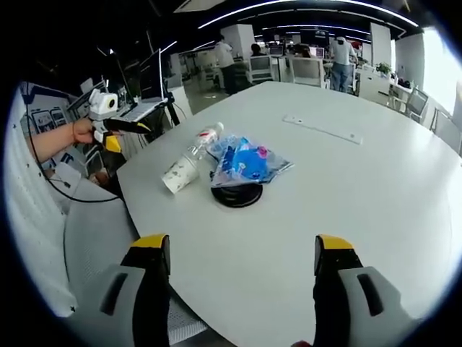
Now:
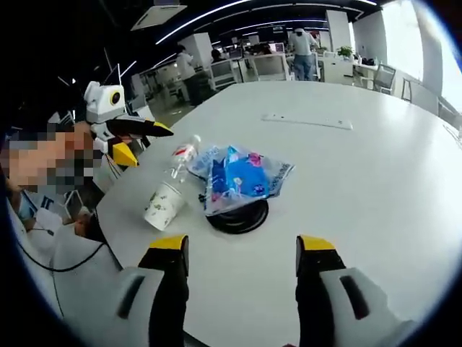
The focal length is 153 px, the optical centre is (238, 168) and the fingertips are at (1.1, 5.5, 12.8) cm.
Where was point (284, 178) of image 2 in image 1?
[280, 171]
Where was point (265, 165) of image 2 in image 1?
[269, 158]
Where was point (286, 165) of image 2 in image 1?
[286, 162]
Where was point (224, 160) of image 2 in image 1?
[236, 148]
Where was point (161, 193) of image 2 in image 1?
[180, 163]
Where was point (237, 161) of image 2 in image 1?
[246, 150]
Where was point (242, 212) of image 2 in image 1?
[239, 190]
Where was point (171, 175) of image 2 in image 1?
[192, 151]
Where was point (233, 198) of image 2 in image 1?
[232, 176]
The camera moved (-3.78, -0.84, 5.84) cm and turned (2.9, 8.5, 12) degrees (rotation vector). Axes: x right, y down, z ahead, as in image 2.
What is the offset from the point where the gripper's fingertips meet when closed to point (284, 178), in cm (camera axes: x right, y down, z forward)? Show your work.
In image 1: (280, 171)
Lens distortion: small
Corrected for the turn = (280, 171) rotated by (-2.9, -8.5, -12) degrees = (257, 172)
Disparity in x = 257 - 284 = -27 px
Pixels from centre = 257 - 238 = 19 px
Depth = (focal length * move right - pixels from centre * move ahead) / disparity = (153 * (-3.78) - 19 * 5.84) / (-27) = (-578.34 - 110.96) / (-27) = -689.3 / (-27) = 25.5 cm
Right of the camera ≈ 8.0 cm
Down from the camera ≈ 1.8 cm
From the fingertips = (right, down, depth) - fingertips = (8.0, 1.8, 25.5) - (1.1, 5.5, 12.8) = (6.9, -3.7, 12.7) cm
Would closing now pinch that exact spot? no
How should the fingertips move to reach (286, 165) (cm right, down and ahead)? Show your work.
In image 1: (286, 162)
Lens distortion: small
Corrected for the turn = (286, 162) rotated by (-2.9, -8.5, -12) degrees = (261, 163)
Disparity in x = 261 - 286 = -25 px
Pixels from centre = 261 - 238 = 23 px
Depth = (focal length * move right - pixels from centre * move ahead) / disparity = (153 * (-3.78) - 23 * 5.84) / (-25) = (-578.34 - 134.32) / (-25) = -712.66 / (-25) = 28.5 cm
Right of the camera ≈ 9.2 cm
Down from the camera ≈ -0.5 cm
From the fingertips = (right, down, depth) - fingertips = (9.2, -0.5, 28.5) - (1.1, 5.5, 12.8) = (8.1, -6.0, 15.7) cm
Would closing now pinch that exact spot? no
